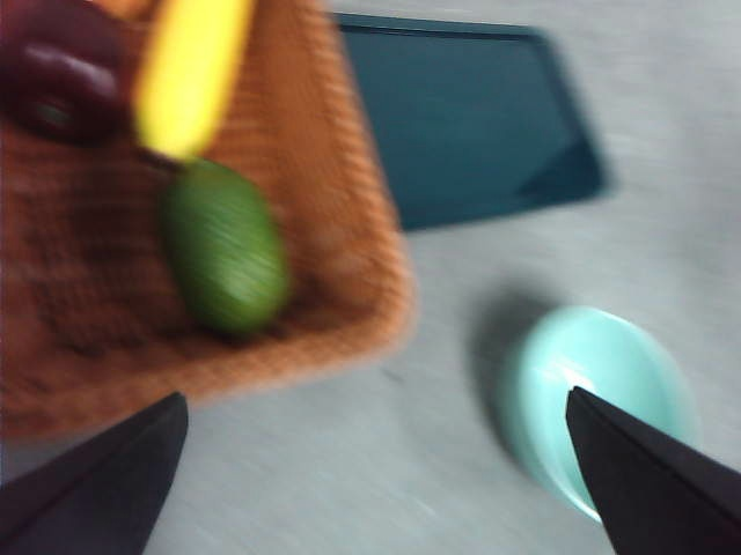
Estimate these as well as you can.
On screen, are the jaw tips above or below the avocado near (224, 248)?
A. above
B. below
B.

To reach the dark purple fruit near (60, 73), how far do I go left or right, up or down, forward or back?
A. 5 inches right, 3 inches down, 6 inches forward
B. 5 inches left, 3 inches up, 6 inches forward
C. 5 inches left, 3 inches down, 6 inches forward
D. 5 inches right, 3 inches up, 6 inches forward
B.

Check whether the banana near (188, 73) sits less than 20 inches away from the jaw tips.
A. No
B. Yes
B.

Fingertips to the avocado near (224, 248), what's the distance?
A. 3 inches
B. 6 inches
B.

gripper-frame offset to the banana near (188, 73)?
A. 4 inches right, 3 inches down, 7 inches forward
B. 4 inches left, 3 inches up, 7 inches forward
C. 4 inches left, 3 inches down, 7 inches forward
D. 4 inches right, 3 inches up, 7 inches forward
B.

